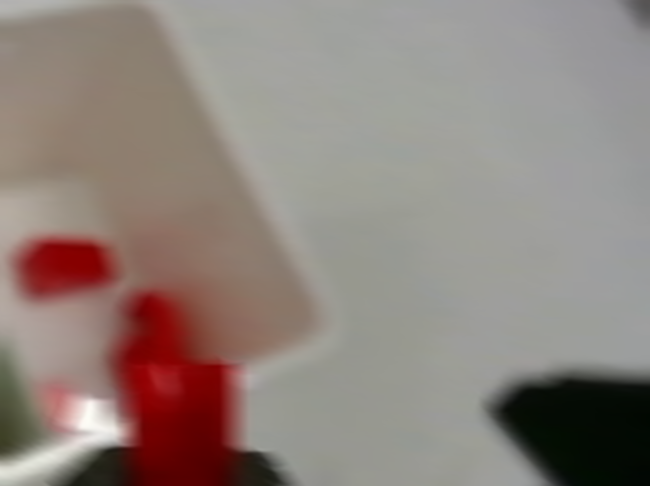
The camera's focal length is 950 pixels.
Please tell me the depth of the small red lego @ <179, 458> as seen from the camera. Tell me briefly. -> Looks like 14 centimetres.
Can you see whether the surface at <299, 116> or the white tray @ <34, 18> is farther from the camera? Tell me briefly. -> The surface at <299, 116>.
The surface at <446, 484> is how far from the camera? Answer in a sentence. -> The depth is 39 centimetres.
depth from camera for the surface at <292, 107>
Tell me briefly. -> 46 centimetres.
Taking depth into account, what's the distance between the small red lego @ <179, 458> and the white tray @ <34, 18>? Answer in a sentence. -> My estimate is 20 centimetres.
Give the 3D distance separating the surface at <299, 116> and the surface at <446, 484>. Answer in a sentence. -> My estimate is 18 centimetres.
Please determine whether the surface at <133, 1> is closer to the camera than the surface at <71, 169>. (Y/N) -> Y
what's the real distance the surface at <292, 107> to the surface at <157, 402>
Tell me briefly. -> approx 32 centimetres
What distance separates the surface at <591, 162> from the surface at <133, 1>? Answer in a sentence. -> It's about 30 centimetres.
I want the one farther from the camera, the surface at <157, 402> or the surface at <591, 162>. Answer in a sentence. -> The farther one is the surface at <591, 162>.
